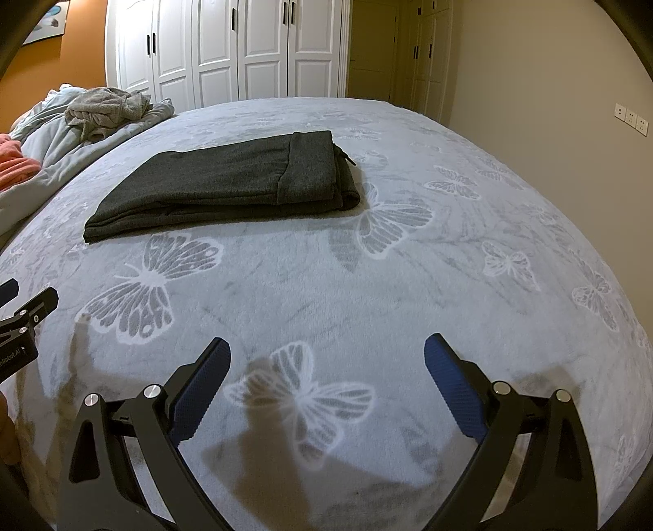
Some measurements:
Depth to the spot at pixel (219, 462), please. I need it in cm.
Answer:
approx. 8.2 centimetres
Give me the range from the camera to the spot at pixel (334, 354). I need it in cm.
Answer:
approx. 13.0 centimetres
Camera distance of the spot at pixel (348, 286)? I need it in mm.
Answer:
approx. 167 millimetres
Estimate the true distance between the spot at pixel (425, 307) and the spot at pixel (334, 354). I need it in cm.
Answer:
approx. 6.8 centimetres
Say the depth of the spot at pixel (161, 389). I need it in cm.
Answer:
approx. 6.5 centimetres
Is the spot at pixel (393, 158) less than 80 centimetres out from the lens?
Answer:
yes
